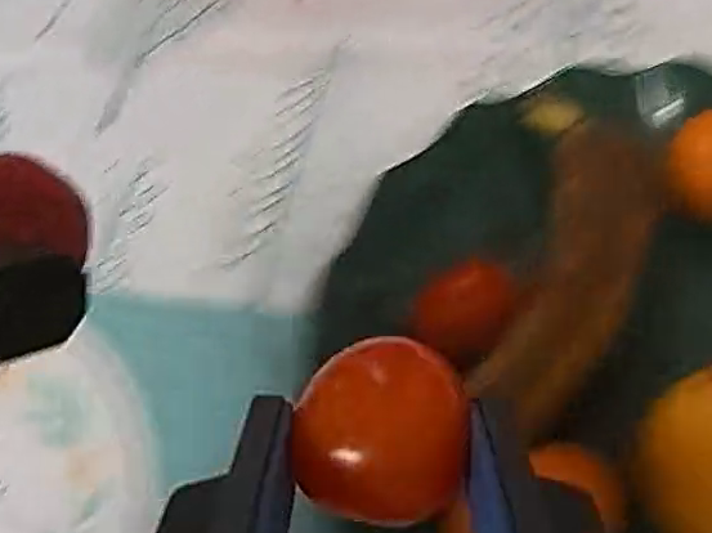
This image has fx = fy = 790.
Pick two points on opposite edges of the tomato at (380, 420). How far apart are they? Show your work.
Real size: about 3.0 cm
Opposite edges: (372, 526), (388, 336)
Size in the image = sqrt((388 - 372)^2 + (526 - 336)^2) = 191 px
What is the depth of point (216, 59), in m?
0.390
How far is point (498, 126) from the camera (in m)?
0.296
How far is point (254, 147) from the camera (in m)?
0.350
